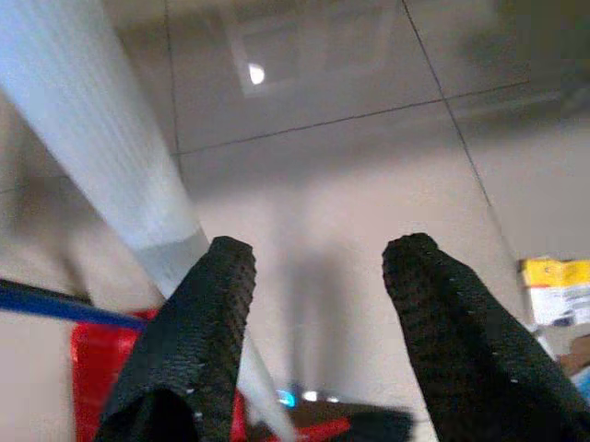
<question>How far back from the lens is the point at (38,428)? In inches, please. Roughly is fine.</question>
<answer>Approx. 22 in</answer>
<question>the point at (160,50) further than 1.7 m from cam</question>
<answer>No</answer>
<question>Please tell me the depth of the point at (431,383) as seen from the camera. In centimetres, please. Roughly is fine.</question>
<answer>Approx. 7 cm</answer>
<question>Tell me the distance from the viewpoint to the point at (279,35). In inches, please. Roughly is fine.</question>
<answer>Approx. 31 in</answer>
